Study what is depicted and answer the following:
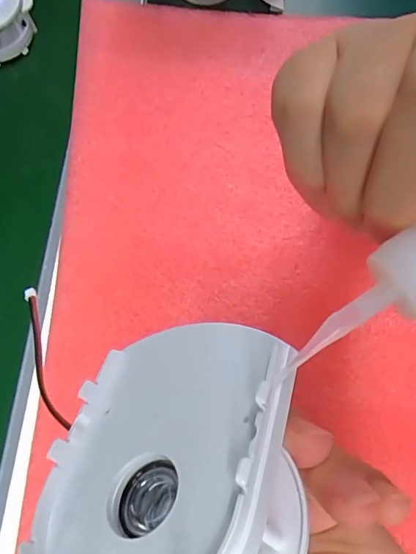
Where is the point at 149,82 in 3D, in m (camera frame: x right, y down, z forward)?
(-0.043, -0.144, 0.338)

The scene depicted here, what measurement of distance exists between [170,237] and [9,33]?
0.221 meters

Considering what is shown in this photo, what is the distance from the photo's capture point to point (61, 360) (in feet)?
0.885

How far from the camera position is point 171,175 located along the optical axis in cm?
31.4

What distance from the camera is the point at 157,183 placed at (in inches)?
12.28

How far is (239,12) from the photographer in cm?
35.8

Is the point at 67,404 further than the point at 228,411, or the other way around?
the point at 67,404

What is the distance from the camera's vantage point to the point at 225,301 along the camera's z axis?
0.282 metres

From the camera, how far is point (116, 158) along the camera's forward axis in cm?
31.8

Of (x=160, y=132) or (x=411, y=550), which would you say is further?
(x=160, y=132)

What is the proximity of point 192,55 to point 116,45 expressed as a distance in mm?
57

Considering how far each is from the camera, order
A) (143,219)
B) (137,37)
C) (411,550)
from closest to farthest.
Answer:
(411,550) < (143,219) < (137,37)

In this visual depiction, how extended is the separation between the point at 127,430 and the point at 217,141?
248 millimetres

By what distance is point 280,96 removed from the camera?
4.69 inches

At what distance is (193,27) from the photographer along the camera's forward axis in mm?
351

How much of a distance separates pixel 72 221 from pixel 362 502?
0.254m

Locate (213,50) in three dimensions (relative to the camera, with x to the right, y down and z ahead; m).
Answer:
(0.005, -0.172, 0.345)

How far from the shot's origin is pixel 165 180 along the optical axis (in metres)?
0.313

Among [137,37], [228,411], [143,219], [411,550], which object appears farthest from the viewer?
[137,37]

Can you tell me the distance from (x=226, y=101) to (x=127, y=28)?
9.7 centimetres

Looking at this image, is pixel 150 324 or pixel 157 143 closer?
pixel 150 324

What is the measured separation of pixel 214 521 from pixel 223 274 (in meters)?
0.207

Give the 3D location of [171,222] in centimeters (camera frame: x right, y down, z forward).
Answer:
(-2.5, -3.6, 30.3)
